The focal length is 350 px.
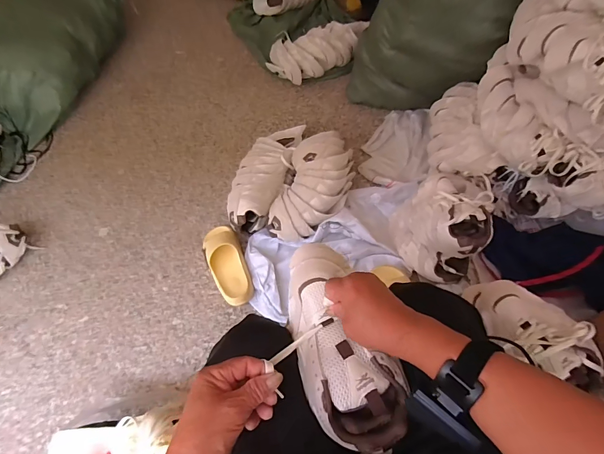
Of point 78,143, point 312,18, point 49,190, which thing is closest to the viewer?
point 49,190

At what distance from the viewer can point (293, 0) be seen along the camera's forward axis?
1.678 metres

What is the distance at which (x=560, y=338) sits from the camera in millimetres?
565

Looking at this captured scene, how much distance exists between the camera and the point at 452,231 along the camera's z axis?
29.33 inches

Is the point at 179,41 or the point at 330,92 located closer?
the point at 330,92

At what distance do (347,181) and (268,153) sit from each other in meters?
0.256

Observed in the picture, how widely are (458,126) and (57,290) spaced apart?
120.9 centimetres

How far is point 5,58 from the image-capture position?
1210 mm

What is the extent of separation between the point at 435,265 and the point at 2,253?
1.168 metres

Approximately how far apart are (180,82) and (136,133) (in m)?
0.327

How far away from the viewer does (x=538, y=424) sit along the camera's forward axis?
262 millimetres

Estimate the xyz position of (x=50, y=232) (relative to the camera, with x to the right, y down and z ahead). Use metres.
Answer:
(-0.791, 0.016, 1.088)

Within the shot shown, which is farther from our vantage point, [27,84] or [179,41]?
[179,41]

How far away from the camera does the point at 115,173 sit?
121.9cm

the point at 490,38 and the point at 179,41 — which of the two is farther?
the point at 179,41

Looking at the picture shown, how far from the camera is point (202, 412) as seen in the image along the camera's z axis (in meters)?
0.306

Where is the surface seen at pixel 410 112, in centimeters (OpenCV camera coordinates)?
(38.9, -41.0, 123.6)

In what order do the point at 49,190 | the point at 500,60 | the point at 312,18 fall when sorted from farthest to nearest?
the point at 312,18
the point at 49,190
the point at 500,60

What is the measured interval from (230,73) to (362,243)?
1.012 metres

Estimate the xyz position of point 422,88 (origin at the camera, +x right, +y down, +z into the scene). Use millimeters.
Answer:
(395, -453, 1131)

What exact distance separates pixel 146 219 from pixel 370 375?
3.063 feet

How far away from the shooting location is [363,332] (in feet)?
1.178

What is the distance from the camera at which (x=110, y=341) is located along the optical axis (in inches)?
35.29
